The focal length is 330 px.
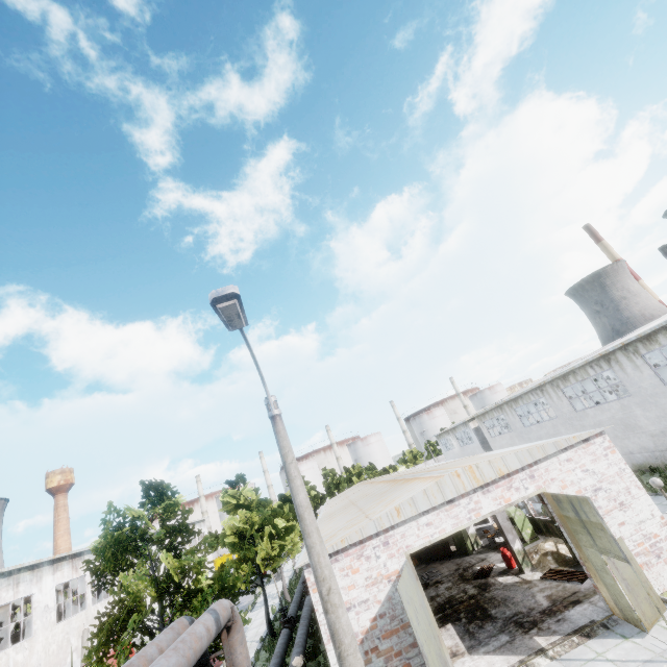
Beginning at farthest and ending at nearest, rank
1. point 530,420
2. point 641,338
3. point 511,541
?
point 530,420 → point 641,338 → point 511,541

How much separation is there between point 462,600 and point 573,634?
6108 millimetres

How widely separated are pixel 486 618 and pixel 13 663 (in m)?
29.8

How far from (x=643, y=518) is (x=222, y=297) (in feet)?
53.1

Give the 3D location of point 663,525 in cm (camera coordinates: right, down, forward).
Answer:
(1174, 684, 1187)

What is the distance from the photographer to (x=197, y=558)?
33.6 feet

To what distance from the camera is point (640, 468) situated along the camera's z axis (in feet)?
76.5

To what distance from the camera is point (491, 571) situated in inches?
691

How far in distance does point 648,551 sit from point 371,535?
31.5ft

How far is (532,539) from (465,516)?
11009 mm

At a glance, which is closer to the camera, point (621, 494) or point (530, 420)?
point (621, 494)

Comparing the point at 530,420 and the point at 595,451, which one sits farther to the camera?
the point at 530,420

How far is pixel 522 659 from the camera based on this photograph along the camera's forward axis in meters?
10.6

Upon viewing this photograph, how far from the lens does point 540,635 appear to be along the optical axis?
11.3m

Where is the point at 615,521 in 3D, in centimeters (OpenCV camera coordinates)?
(1008, 672, 1192)

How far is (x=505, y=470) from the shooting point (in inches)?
488

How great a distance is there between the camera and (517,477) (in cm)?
1252

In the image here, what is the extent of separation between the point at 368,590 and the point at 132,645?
276 inches

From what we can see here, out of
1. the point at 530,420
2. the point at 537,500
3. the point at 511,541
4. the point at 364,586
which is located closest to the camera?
the point at 364,586

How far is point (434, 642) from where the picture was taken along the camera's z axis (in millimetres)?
9609

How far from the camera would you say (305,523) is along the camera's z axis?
19.6 feet

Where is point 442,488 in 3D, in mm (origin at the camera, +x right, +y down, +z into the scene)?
(3965, 5634, 12141)

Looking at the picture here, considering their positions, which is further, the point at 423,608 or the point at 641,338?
the point at 641,338
